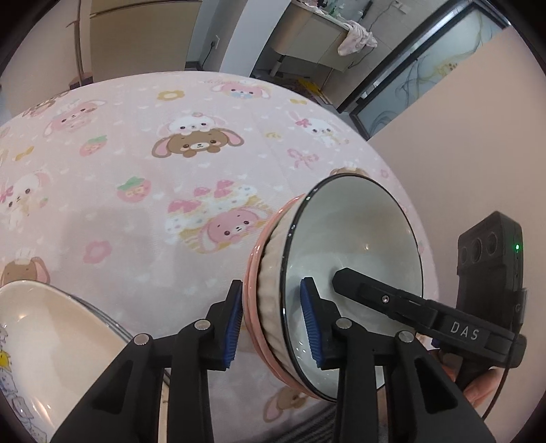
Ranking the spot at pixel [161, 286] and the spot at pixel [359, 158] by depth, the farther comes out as the spot at pixel [359, 158].
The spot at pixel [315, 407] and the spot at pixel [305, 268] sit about 15.5 cm from each other.
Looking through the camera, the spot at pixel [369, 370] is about 5.0 cm away.
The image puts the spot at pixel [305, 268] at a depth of 12.5 cm.
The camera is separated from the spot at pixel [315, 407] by 14.8 cm.
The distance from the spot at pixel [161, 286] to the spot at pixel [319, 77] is 235.6 cm.
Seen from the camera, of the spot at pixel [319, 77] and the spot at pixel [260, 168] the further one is the spot at pixel [319, 77].
